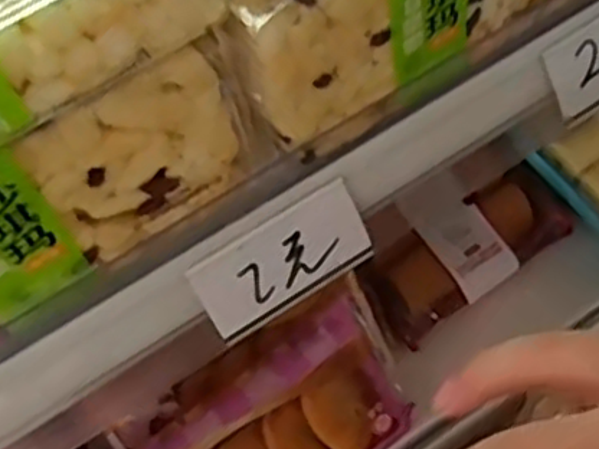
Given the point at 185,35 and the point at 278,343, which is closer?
the point at 185,35

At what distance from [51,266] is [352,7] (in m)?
0.130

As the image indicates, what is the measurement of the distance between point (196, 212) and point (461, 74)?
0.120 meters

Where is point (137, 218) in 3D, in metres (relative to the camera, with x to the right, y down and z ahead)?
(-0.055, -0.002, 0.318)

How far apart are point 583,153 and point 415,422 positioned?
0.729 feet

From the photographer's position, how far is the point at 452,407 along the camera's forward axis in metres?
0.273

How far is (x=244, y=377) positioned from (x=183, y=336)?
188 mm

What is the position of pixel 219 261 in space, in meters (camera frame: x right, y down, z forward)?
(-0.029, 0.014, 0.338)

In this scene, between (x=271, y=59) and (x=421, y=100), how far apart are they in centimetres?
8.6

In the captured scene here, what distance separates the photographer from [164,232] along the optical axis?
327 millimetres

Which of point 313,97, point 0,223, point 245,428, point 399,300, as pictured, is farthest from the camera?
point 399,300

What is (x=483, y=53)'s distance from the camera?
0.352 metres

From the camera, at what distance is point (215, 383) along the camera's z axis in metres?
0.533

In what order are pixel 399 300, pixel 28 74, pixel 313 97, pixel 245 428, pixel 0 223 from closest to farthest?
pixel 28 74, pixel 0 223, pixel 313 97, pixel 245 428, pixel 399 300

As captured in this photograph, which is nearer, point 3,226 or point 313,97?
point 3,226

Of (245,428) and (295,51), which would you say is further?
(245,428)

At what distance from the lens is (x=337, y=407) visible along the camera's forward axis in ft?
1.815

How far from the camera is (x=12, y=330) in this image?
0.318m

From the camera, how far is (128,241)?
32.2cm

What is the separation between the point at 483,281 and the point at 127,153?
0.375m

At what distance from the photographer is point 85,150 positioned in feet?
0.919

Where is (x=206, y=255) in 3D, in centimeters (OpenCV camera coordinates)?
(-3.4, 1.2, 33.6)

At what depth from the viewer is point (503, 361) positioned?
26.1 cm
